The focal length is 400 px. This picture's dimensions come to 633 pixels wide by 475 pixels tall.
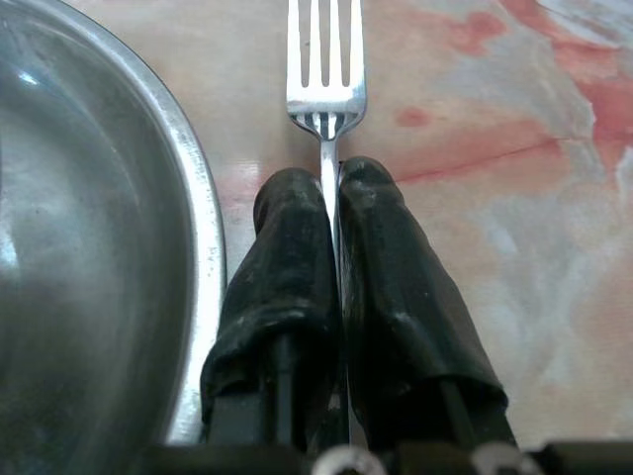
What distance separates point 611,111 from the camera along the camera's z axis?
0.166m

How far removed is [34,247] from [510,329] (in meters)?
0.126

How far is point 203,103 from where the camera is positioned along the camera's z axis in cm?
13.0

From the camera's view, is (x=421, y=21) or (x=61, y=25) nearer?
(x=61, y=25)

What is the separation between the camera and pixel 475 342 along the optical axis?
0.065 m

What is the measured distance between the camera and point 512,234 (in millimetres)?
125

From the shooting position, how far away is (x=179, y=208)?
3.20 inches

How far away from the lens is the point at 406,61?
0.157 m

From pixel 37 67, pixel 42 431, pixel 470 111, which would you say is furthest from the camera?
pixel 470 111

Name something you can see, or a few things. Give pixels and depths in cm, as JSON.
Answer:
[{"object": "fork", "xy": [327, 98], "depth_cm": 12.4}]

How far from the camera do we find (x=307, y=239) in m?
0.071

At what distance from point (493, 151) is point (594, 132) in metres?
0.053

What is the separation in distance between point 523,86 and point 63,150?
16.9 cm

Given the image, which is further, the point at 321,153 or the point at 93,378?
the point at 321,153

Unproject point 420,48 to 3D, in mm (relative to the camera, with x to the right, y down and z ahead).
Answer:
(45, -76, 163)

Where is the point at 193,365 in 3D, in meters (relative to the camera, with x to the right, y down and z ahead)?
(-0.019, 0.021, 0.063)

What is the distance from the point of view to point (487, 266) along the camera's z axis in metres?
0.117

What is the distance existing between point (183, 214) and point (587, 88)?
183 mm
